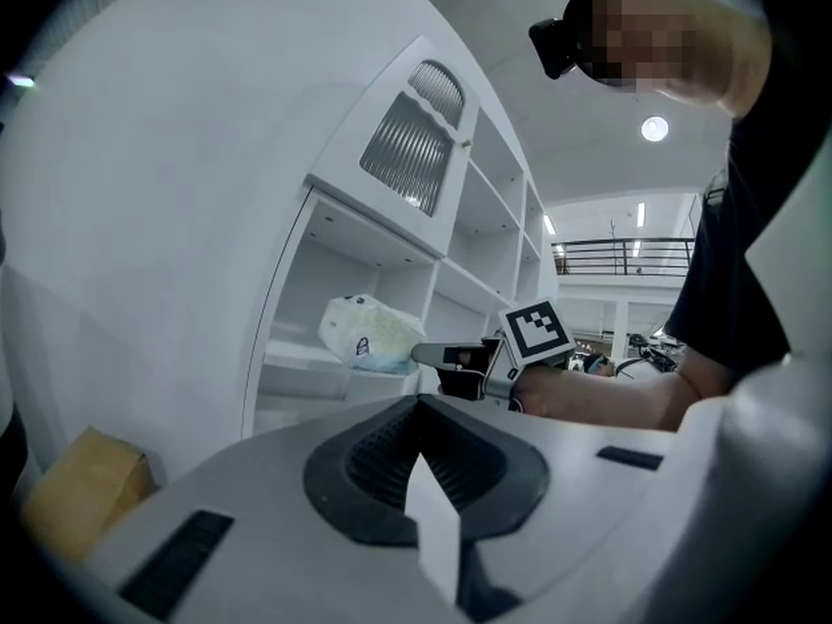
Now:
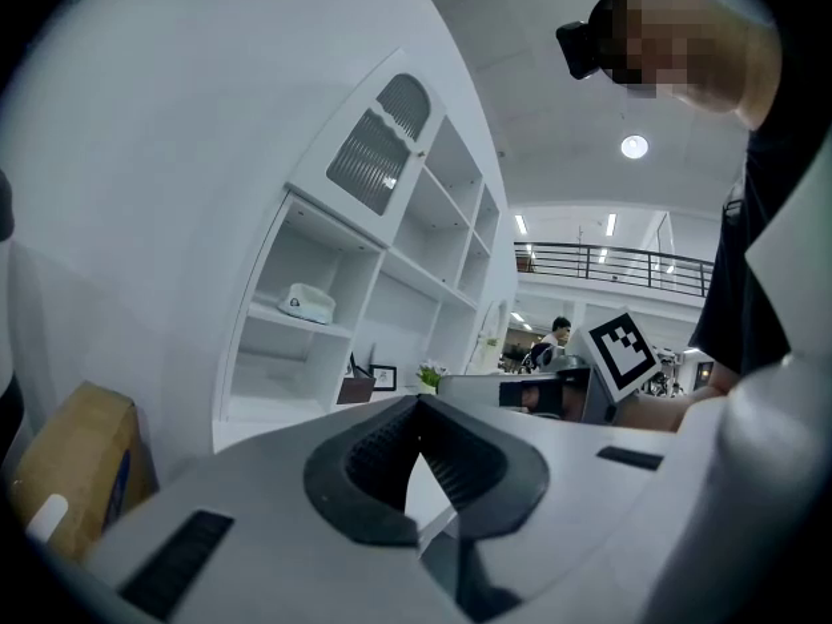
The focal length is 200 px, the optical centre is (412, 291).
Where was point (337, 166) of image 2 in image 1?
[372, 156]
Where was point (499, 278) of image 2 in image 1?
[547, 283]
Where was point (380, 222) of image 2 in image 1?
[430, 225]
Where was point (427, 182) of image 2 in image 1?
[475, 178]
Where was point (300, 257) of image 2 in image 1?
[331, 277]
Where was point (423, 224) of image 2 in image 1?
[466, 229]
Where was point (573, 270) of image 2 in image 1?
[610, 267]
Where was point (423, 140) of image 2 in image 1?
[464, 129]
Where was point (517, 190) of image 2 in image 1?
[546, 189]
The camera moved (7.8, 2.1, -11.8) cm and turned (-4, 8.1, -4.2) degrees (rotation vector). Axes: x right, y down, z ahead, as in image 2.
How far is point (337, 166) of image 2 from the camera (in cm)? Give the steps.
In image 1: (372, 156)
Lens distortion: too large to triangulate
Depth by eye ≈ 39.6 cm
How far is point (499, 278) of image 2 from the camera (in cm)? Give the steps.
In image 1: (547, 283)
Lens distortion: too large to triangulate
Depth by eye ≈ 189.9 cm
